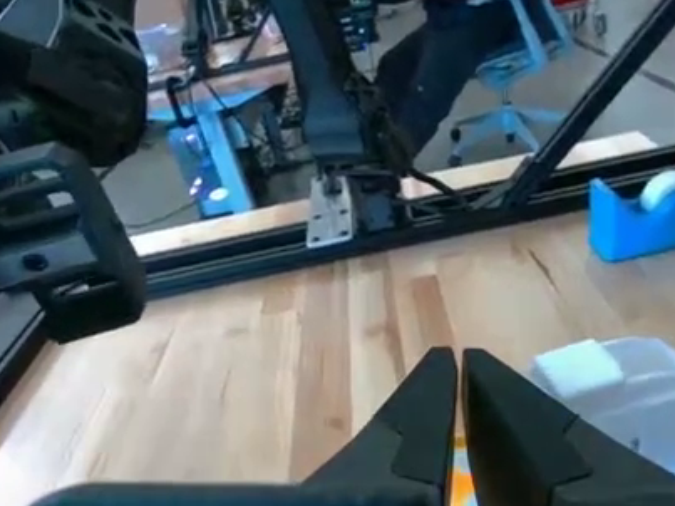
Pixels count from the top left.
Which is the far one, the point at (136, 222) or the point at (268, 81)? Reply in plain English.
Depth comparison of the point at (136, 222) and the point at (268, 81): the farther is the point at (136, 222).
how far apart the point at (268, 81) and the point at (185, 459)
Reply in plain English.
The 3D distance between the point at (268, 81) and the point at (185, 459) comes to 71.9 inches.
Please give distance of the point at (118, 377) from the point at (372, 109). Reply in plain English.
distance from the point at (118, 377) to the point at (372, 109) is roughly 13.4 inches
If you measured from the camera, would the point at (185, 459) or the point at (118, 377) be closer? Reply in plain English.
Of the point at (185, 459) and the point at (118, 377), the one in front from the camera's view is the point at (185, 459).
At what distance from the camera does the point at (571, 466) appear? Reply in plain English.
From the look of it, the point at (571, 466) is 2.2 inches from the camera.
